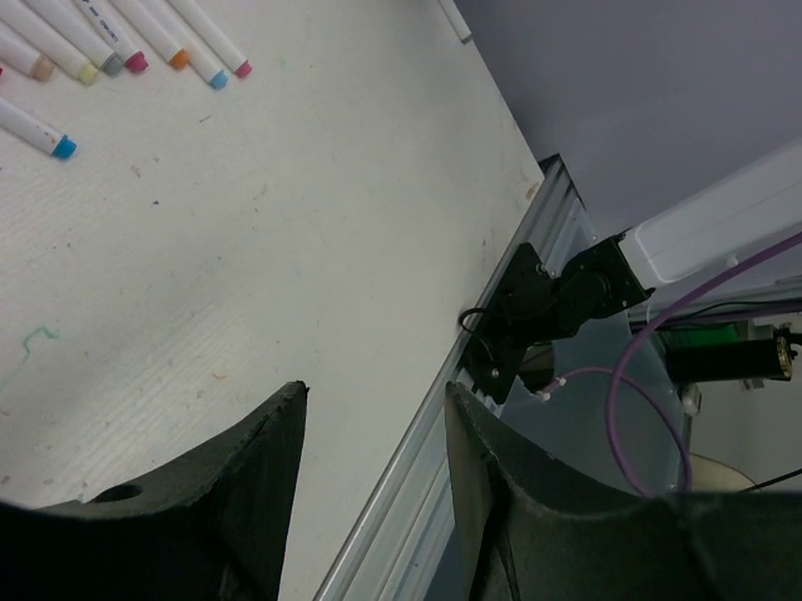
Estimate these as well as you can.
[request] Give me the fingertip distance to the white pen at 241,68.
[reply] roughly 290 mm
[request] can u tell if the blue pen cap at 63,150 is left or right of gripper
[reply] left
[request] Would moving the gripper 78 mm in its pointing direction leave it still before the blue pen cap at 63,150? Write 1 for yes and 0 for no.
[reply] 1
